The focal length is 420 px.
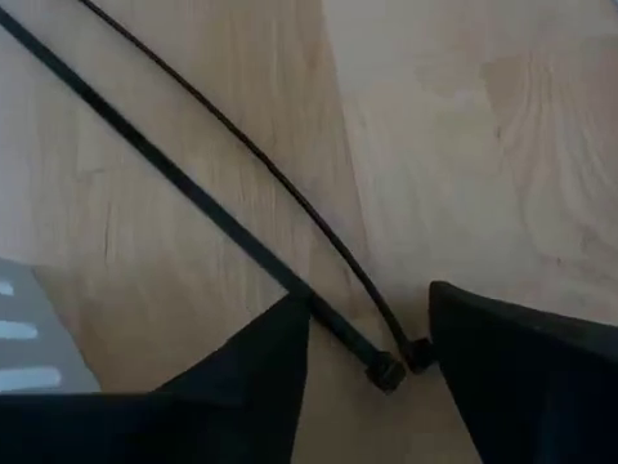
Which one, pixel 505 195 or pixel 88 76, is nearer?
pixel 505 195

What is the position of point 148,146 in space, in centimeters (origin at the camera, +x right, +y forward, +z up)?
(-4.9, 13.0, 2.6)

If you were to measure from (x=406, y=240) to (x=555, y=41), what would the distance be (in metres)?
0.073

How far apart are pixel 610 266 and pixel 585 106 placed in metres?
0.045

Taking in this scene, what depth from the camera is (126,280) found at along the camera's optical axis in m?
0.122

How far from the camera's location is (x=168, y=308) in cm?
11.8

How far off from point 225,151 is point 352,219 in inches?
1.70

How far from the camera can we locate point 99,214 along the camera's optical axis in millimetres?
128

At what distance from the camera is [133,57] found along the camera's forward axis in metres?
0.139

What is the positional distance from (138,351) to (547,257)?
112 mm

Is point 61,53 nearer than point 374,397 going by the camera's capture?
No

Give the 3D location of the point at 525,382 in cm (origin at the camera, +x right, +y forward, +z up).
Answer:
(3.5, 6.5, -2.4)

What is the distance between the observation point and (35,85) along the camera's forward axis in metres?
0.142

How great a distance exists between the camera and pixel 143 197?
0.127 meters

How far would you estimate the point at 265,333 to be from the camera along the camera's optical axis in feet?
0.246

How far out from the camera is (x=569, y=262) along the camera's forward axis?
0.103m

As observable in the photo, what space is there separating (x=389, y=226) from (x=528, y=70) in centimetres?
6.1

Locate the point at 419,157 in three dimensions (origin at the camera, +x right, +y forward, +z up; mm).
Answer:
(31, 116, 21)

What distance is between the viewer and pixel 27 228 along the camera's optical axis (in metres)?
0.131

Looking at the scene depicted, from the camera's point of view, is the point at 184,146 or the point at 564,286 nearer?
the point at 564,286

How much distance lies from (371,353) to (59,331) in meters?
0.085
